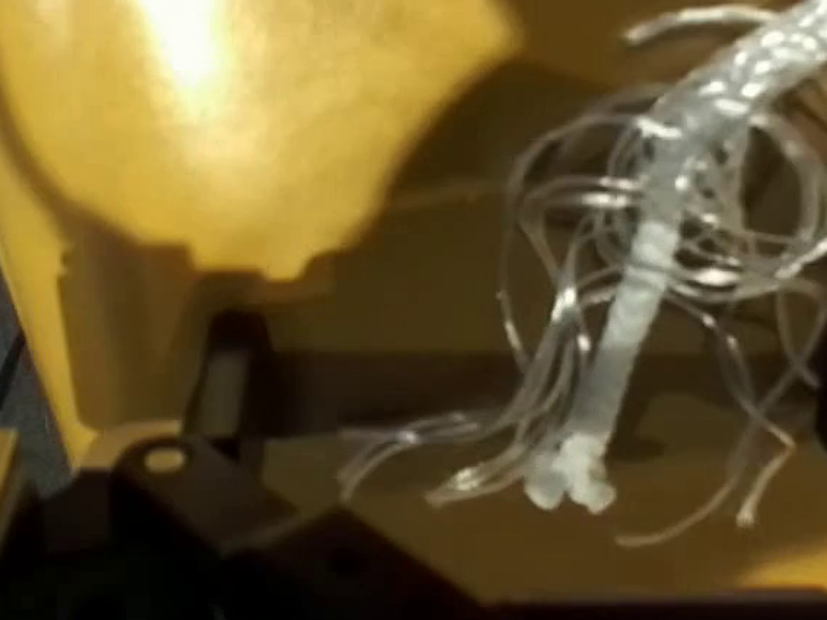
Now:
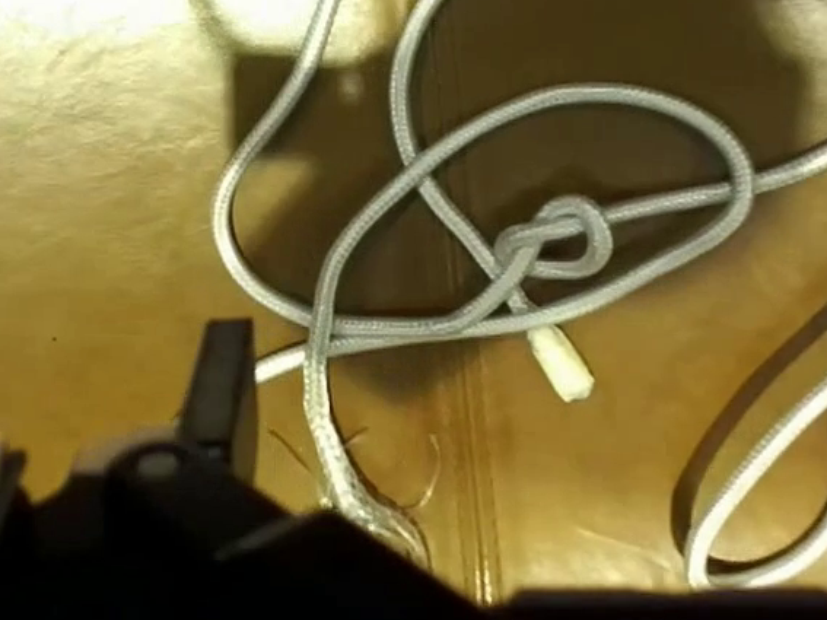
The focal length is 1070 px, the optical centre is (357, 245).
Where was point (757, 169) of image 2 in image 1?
out of view
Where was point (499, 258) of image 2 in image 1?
out of view
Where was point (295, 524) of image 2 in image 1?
on the gripper
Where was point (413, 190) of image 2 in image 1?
out of view
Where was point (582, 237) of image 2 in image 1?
out of view
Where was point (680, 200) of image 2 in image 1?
out of view
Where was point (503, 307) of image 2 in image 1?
out of view
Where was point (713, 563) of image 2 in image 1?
out of view
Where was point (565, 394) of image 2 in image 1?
out of view
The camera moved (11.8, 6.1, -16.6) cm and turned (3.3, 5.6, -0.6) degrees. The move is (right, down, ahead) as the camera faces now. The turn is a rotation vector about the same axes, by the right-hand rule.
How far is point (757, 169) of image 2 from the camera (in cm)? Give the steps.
Same point in image 1: out of view, so can't triangulate
Depth ≈ 30.7 cm
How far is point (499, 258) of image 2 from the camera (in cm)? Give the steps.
Same point in image 1: out of view, so can't triangulate
Depth ≈ 31.9 cm
